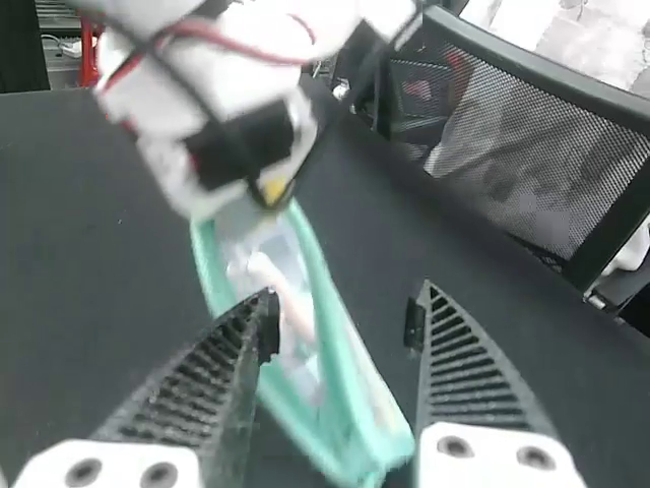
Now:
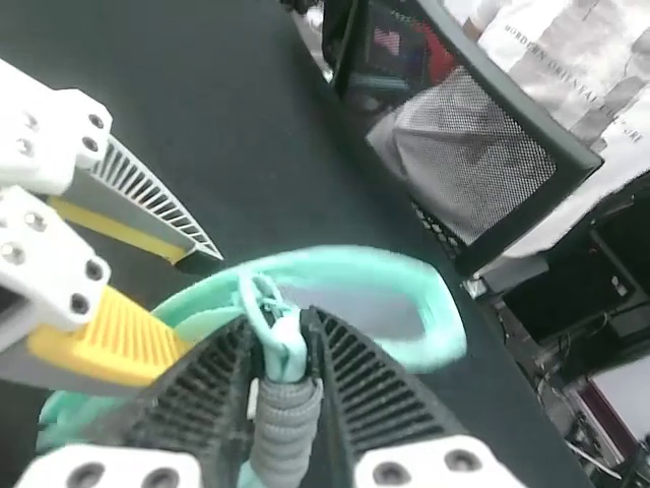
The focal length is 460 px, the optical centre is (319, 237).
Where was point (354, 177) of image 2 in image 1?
[421, 216]
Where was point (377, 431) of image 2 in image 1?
on the gripper
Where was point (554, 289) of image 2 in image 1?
out of view
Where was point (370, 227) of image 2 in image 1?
[452, 264]
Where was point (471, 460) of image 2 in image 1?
on the gripper
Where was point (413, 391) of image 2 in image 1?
on the gripper
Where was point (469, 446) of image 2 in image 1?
on the gripper
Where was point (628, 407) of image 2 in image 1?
out of view
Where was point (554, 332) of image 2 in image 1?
out of view
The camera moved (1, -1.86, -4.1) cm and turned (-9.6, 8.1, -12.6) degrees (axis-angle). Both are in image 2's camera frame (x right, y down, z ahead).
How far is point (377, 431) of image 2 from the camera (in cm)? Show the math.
In image 1: it moves with the camera, so can't triangulate
Depth ≈ 8.4 cm
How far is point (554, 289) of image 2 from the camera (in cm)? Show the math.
In image 1: out of view, so can't triangulate
Depth ≈ 144.5 cm
